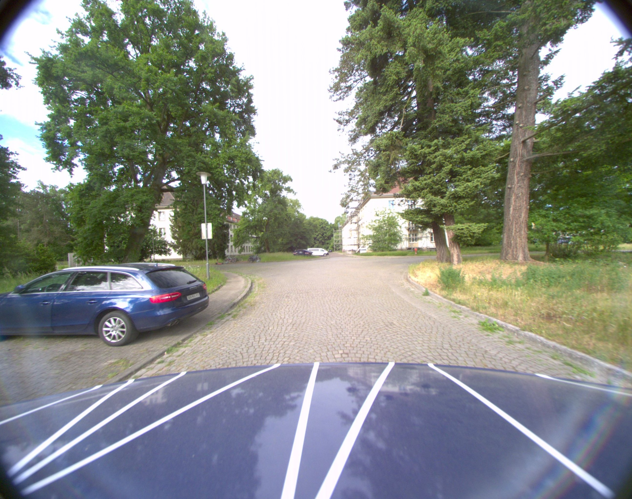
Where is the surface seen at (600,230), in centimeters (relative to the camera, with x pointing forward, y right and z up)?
(876, 1118, 85)

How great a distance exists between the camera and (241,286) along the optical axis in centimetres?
1100

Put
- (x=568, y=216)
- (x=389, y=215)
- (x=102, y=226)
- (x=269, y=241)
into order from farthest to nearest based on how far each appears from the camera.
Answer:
(x=269, y=241)
(x=389, y=215)
(x=102, y=226)
(x=568, y=216)

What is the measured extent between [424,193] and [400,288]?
5118 millimetres

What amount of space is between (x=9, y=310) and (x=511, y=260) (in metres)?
16.4

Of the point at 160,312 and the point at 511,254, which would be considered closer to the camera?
the point at 160,312

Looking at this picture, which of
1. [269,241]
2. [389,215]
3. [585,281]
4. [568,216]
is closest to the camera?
[585,281]

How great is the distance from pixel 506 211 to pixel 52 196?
3624 inches

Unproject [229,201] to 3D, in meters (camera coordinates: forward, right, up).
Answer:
(26.93, -10.68, 6.17)

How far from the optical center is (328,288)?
969cm

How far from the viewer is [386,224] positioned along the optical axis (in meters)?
39.7

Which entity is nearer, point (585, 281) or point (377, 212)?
point (585, 281)

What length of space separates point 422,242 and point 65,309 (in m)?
49.2

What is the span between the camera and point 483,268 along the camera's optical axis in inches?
406

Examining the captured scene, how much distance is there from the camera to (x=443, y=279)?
7113 mm

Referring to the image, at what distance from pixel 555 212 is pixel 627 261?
4.66 metres

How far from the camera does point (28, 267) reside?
17263 mm

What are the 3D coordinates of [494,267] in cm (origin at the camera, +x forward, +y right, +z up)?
(975, 780, -67)

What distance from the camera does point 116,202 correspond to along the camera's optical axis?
1766 cm

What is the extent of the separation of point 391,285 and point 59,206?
9075 cm

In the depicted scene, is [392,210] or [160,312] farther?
[392,210]

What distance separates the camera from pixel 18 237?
15918mm

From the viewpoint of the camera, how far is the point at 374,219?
45714 millimetres
